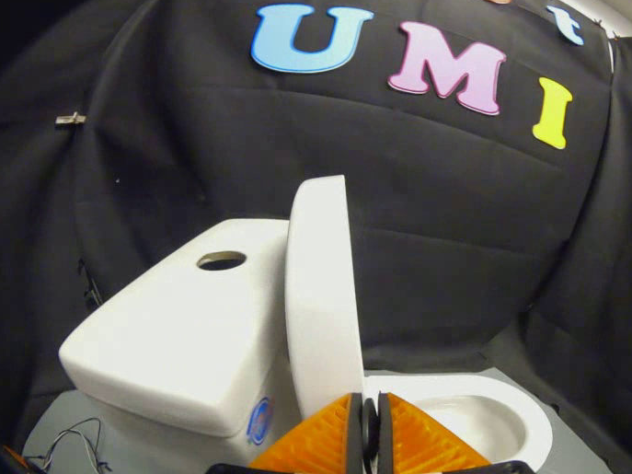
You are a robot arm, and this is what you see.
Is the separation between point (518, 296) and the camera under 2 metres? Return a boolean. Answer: True
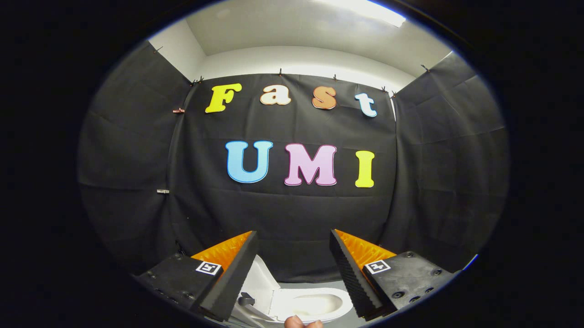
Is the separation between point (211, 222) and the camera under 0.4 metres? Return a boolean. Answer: False
